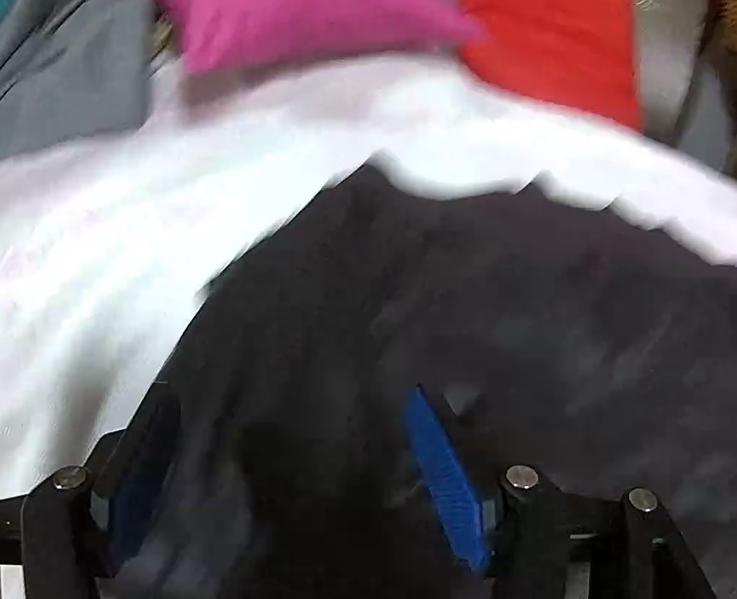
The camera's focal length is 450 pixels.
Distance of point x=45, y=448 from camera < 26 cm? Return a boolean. true
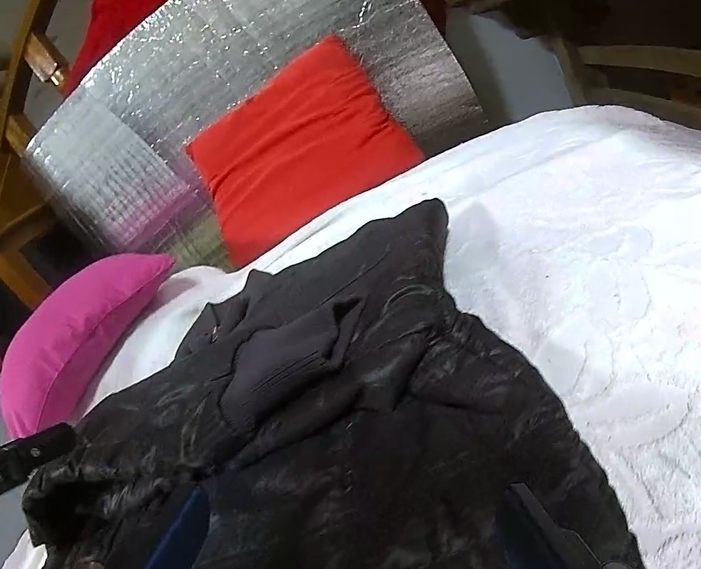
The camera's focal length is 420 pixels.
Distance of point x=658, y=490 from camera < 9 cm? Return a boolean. false
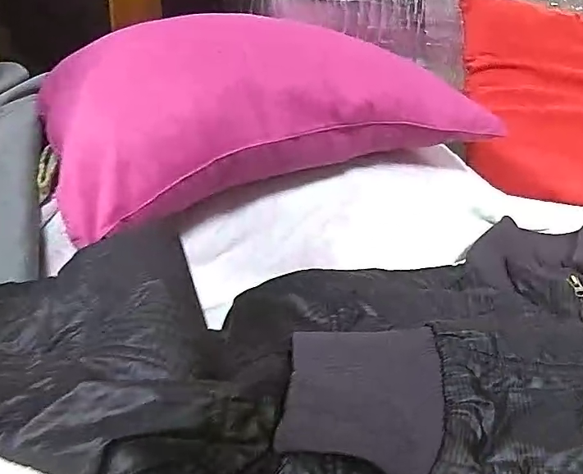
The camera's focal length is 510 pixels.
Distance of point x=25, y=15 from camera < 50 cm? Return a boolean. false
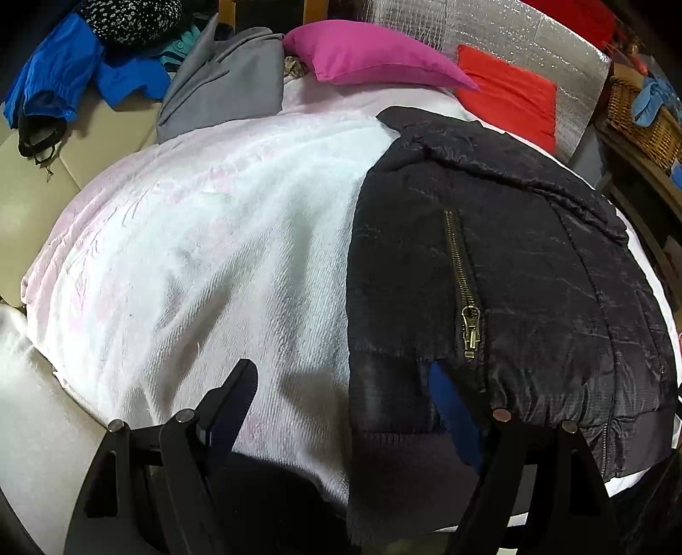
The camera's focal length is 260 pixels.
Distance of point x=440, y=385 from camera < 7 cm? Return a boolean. false
